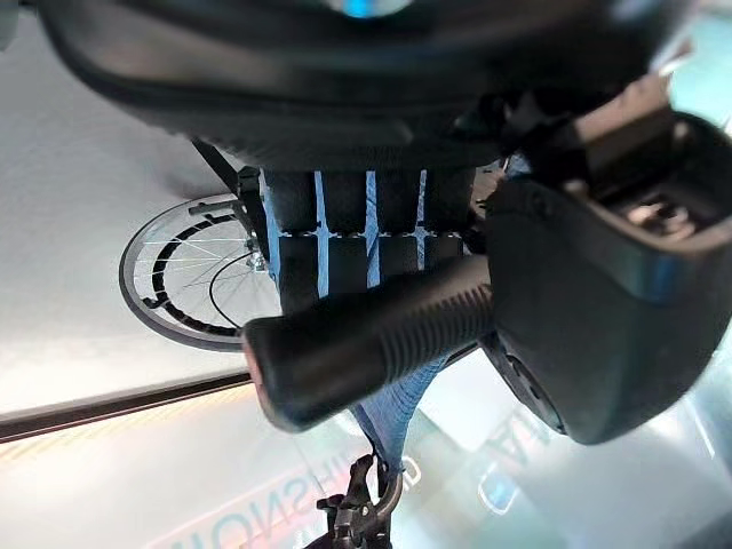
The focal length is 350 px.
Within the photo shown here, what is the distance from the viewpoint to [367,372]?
0.079 metres

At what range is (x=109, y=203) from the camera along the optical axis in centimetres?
68.1

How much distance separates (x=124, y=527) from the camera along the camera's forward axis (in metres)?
0.869

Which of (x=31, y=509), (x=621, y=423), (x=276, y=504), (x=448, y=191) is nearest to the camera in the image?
(x=621, y=423)

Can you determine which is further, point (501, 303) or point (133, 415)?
point (133, 415)

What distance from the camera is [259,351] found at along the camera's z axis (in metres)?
0.074

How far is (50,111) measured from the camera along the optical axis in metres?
0.564

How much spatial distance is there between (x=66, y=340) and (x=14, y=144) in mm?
431

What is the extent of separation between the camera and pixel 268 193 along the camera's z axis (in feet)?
0.348

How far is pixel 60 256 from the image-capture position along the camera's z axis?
2.257ft

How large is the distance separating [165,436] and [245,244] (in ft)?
2.422

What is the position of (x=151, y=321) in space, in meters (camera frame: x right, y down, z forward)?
(-0.440, 0.069, 0.662)

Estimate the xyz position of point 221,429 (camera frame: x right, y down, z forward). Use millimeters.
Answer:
(-531, 471, 1141)

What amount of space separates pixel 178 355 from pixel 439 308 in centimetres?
104.6

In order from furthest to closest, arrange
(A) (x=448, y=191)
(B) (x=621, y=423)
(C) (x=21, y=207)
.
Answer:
1. (C) (x=21, y=207)
2. (A) (x=448, y=191)
3. (B) (x=621, y=423)

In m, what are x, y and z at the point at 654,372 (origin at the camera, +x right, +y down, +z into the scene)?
(0.044, 0.014, 0.056)

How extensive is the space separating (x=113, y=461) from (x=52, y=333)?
0.447 m

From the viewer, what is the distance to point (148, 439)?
1046 millimetres

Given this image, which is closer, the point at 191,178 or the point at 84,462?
the point at 191,178

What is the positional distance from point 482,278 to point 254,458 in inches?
49.95

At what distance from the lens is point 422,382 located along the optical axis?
20.2 cm

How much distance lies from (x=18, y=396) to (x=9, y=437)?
13.9cm

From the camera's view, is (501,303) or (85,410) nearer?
(501,303)
